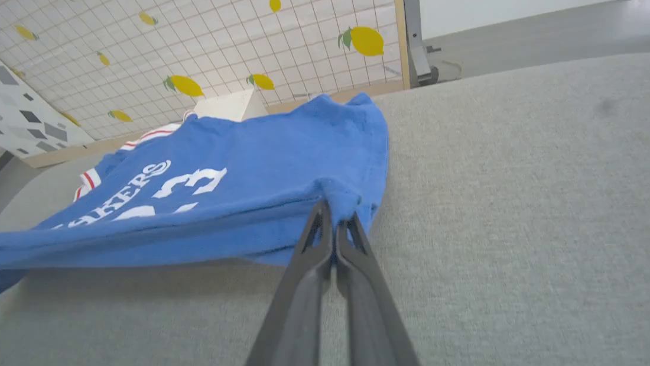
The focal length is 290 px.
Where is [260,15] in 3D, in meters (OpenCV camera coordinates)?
(-0.165, -0.432, 0.744)

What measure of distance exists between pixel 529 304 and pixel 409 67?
32.48 inches

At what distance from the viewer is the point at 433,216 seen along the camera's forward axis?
23.4cm

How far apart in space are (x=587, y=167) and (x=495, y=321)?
0.489 ft

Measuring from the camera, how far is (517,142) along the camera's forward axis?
259 mm

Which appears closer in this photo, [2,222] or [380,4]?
[2,222]

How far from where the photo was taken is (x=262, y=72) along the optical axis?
87.6cm

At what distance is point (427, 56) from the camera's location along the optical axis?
96.1 centimetres

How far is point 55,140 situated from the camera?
1.22 m

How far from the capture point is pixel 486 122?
28.6 cm

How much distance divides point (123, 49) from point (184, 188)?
0.79 meters

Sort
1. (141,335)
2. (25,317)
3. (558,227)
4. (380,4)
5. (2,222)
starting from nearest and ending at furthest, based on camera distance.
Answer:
(558,227) → (141,335) → (25,317) → (2,222) → (380,4)

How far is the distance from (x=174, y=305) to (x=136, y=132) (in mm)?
1090

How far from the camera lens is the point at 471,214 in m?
0.23

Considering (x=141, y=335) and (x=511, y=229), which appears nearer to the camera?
(x=511, y=229)

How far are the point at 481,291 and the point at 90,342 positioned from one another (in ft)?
1.08

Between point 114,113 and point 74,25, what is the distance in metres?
0.33

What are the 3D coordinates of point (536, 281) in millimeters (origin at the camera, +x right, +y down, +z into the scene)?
(137, 63, 187)

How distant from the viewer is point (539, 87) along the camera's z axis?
30.2cm

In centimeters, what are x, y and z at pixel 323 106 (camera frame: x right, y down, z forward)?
(-0.1, -9.2, 35.0)

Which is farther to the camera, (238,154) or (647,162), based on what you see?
(238,154)

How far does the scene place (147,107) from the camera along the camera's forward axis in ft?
3.37

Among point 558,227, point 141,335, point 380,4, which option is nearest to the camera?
point 558,227
